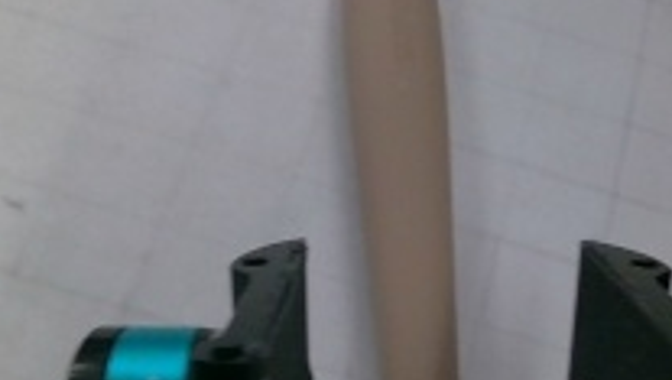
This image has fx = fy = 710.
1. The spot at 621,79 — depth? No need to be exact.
It's roughly 7 in from the lens.
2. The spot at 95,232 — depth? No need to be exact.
It's roughly 6 in from the lens.
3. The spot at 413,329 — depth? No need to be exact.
It's roughly 5 in from the lens.
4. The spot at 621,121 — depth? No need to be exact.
It's roughly 7 in from the lens.
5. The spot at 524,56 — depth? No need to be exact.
It's roughly 7 in from the lens.
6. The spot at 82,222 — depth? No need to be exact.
It's roughly 6 in from the lens.
